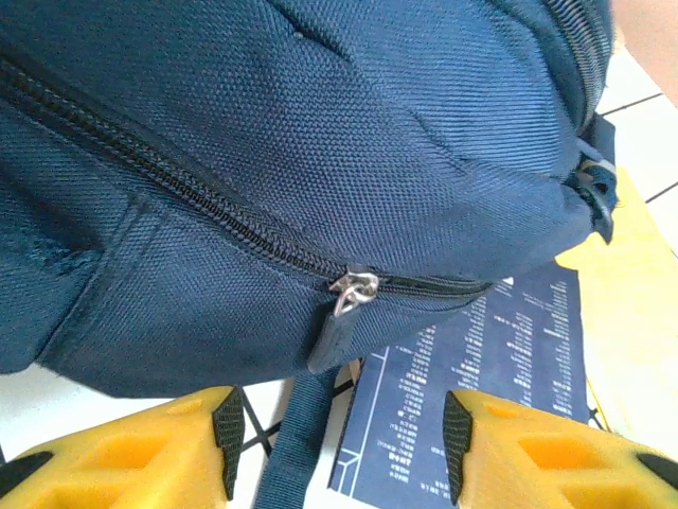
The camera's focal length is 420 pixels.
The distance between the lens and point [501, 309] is 0.255 m.
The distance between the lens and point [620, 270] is 0.350 m.
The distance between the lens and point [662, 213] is 0.404 m.
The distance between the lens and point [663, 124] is 0.476 m.
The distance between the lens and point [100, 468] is 0.062 m.
